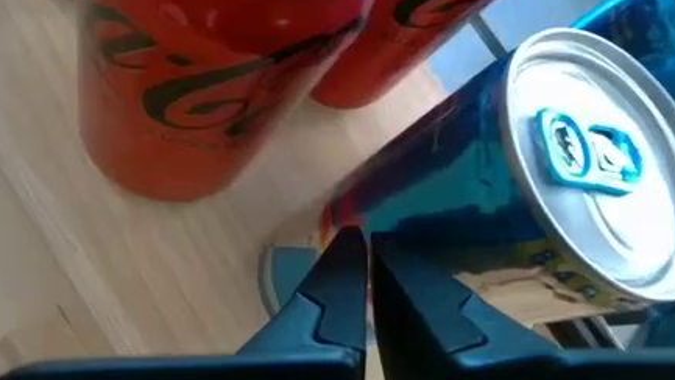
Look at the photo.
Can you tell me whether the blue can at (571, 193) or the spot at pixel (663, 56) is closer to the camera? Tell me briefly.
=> The blue can at (571, 193) sits closer.
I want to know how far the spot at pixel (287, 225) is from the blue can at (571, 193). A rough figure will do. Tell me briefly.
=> Roughly 14 centimeters.
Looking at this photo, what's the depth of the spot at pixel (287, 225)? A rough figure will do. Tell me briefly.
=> Approximately 21 centimeters.
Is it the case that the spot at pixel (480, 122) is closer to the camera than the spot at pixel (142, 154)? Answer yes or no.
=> Yes
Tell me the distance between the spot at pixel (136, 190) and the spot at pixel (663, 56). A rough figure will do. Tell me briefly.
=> 16 centimeters
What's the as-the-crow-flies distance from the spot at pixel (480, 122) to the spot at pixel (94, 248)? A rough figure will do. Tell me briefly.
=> approx 14 centimeters
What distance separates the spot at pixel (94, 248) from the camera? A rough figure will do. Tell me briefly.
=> Somewhere near 18 centimeters.
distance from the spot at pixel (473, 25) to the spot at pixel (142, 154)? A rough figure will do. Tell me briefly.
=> About 174 centimeters.
